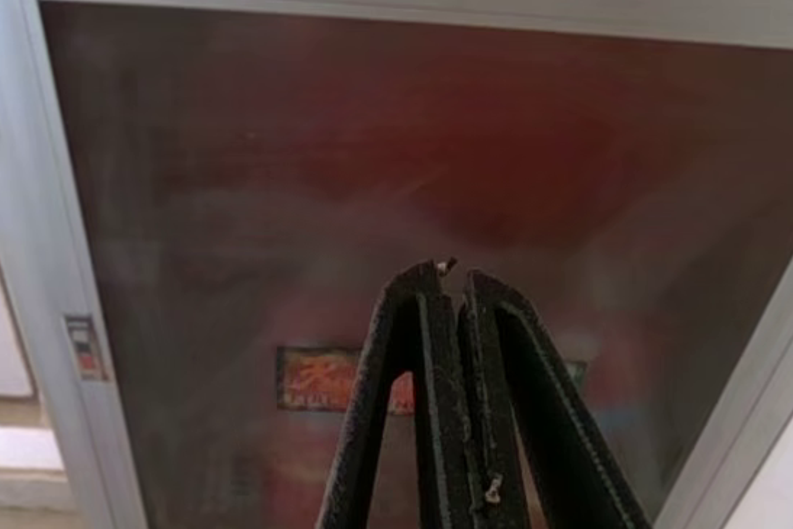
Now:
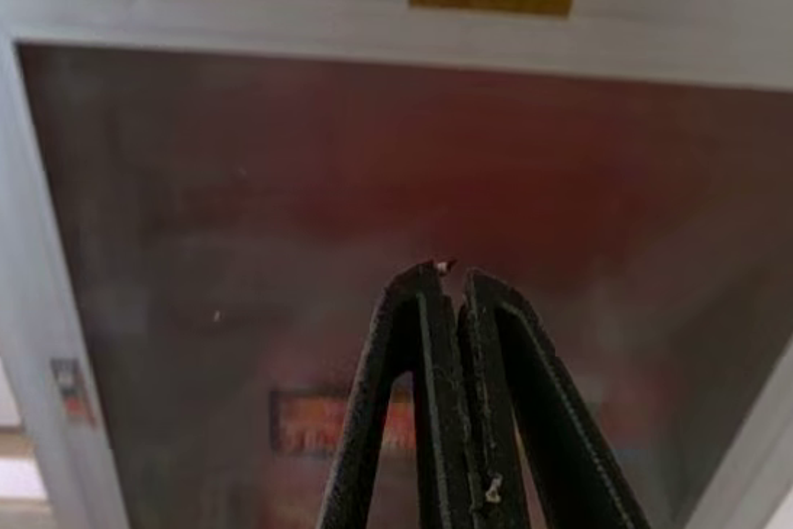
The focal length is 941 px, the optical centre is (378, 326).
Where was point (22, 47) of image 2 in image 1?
[46, 6]
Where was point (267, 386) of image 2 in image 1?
[274, 342]
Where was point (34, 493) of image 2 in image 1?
[44, 462]
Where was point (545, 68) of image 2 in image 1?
[538, 26]
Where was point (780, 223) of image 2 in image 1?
[761, 179]
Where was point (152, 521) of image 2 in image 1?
[161, 479]
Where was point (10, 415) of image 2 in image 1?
[23, 385]
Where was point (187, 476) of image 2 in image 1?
[196, 433]
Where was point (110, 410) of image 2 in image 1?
[122, 367]
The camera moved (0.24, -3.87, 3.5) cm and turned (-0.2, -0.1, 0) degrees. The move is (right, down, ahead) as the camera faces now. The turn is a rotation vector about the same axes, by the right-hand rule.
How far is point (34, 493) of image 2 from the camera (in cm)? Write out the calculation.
Same point in image 1: (44, 462)
Lens distortion: small
Without the rotation = (44, 462) rotated by (0.2, 0.1, 0) degrees = (46, 459)
Shift in y = 459 - 493 = -34 px
Pixels from centre = 459 - 326 = 133 px
Depth = (focal length * move down - pixels from centre * move ahead) / shift = (941 * (-3.87) - 133 * 3.5) / (-34) = (-3641.67 - 465.5) / (-34) = -4107.17 / (-34) = 120.8 cm
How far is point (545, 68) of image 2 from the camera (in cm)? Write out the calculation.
Same point in image 1: (538, 26)
Lens distortion: small
Without the rotation = (538, 26) rotated by (0.2, 0.1, 0) degrees = (540, 22)
Shift in y = 22 - 68 = -46 px
Pixels from centre = 22 - 326 = -304 px
Depth = (focal length * move down - pixels from centre * move ahead) / shift = (941 * (-3.87) - (-304) * 3.5) / (-46) = (-3641.67 - (-1064)) / (-46) = -2577.67 / (-46) = 56.0 cm
